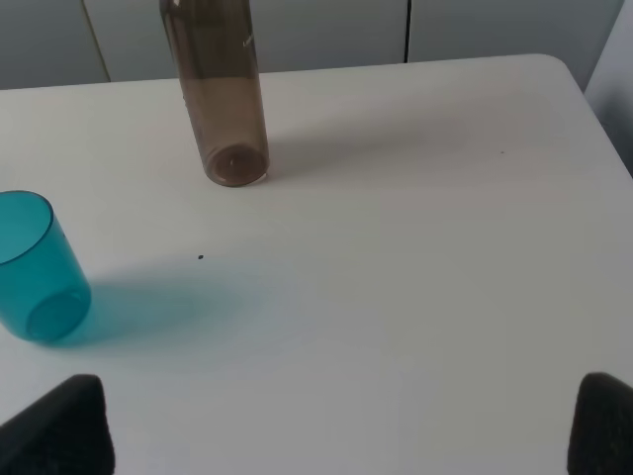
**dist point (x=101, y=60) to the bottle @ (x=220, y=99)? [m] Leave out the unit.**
0.414

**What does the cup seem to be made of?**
It seems to be made of translucent plastic.

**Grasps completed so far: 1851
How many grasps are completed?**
1851 grasps

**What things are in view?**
A teal cup, a tall brown container, a pale table, grey panels and two dark gripper parts are in view.

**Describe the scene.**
A pale, smooth tabletop fills most of the view, with a translucent teal cup at the left and a tall translucent brown container near the back edge. Both cast soft tinted shadows to the right. Dark gripper parts show at the lower corners, and grey panels stand behind the table.

